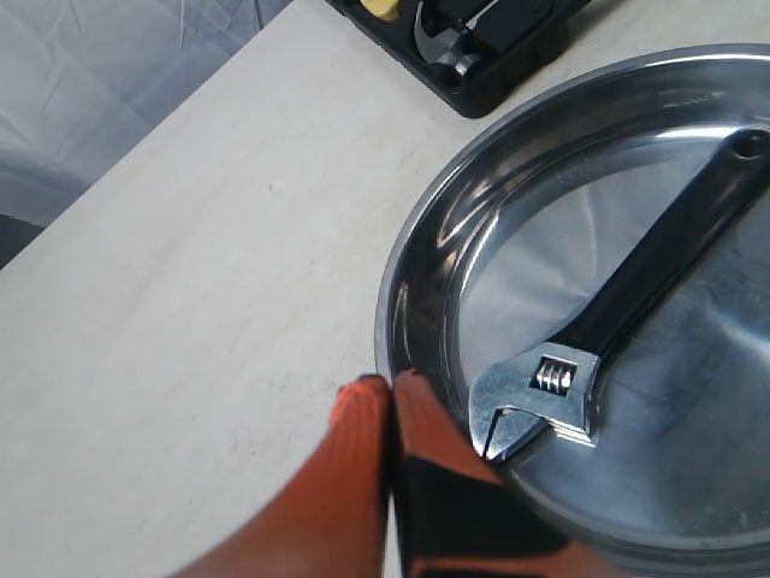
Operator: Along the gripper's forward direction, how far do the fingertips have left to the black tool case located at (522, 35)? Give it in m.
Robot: 0.277 metres.
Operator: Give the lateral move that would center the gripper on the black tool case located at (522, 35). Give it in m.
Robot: Right: 0.081 metres.
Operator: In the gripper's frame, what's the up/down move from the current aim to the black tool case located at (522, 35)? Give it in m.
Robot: Up: 0.074 metres.
